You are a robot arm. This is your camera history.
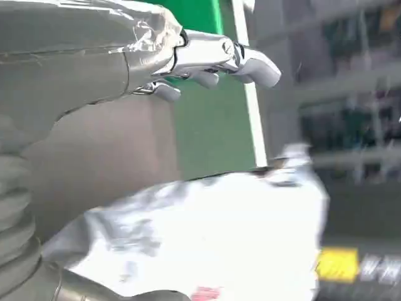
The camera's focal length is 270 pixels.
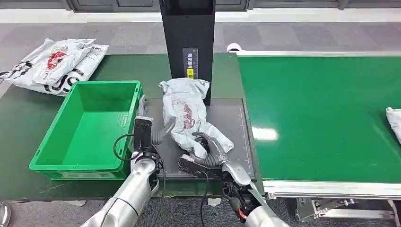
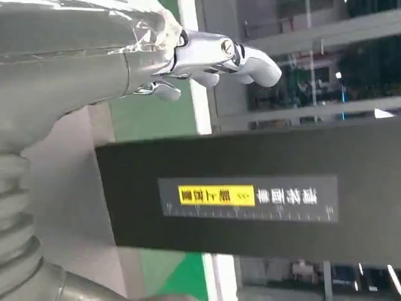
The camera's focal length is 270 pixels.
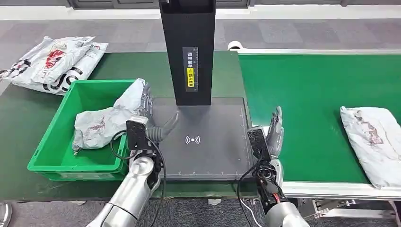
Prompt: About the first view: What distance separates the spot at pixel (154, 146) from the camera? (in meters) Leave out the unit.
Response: 0.306

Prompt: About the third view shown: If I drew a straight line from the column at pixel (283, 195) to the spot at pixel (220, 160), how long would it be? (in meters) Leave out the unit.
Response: 0.071

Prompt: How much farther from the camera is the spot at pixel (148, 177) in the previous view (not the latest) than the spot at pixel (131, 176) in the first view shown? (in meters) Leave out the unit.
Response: 0.042

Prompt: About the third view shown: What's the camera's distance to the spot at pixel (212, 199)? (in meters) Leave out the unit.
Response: 0.287

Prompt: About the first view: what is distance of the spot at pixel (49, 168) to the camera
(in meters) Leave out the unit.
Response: 0.205

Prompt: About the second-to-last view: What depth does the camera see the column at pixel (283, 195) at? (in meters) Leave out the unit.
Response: 0.252

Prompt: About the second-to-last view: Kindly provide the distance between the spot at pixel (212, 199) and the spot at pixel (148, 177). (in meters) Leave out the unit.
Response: 0.081

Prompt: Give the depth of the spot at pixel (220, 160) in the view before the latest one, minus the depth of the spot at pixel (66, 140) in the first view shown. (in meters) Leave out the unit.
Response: 0.058

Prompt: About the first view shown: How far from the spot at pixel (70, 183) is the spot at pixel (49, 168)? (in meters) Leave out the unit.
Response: 0.020

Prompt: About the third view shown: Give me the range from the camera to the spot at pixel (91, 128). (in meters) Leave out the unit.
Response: 0.340

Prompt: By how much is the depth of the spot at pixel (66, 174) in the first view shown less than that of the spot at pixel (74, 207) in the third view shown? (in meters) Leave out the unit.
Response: 0.092

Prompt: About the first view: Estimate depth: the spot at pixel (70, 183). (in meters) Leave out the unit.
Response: 0.218

